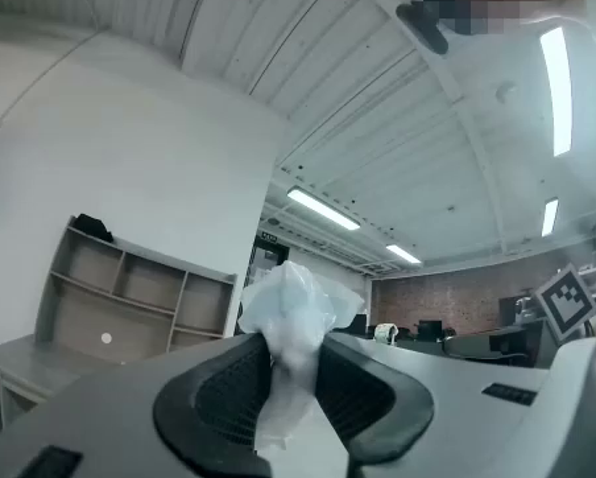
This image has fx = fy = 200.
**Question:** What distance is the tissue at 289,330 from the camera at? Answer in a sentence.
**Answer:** The tissue at 289,330 lies at roughly 0.087 meters from the camera.

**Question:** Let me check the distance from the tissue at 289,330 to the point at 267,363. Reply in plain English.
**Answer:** Straight-line distance, the tissue at 289,330 to the point at 267,363: 0.025 meters.

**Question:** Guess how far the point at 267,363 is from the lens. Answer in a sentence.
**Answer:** In camera coordinates, the point at 267,363 has a depth of 0.092 meters.

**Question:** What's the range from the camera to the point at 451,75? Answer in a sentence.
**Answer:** In camera coordinates, the point at 451,75 has a depth of 0.961 meters.

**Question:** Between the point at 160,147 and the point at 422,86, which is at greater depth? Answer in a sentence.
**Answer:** Between the point at 160,147 and the point at 422,86, the more distant from the lens is the point at 422,86.

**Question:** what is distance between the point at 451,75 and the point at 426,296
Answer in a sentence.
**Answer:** Taking depth into account, the point at 451,75 and the point at 426,296 are 5.015 meters apart.

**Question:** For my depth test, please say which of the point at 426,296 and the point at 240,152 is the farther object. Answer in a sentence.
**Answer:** Between the point at 426,296 and the point at 240,152, the more distant from the lens is the point at 426,296.

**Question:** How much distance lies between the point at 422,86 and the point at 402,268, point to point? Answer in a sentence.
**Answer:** The point at 422,86 and the point at 402,268 sit about 4.856 meters from each other.

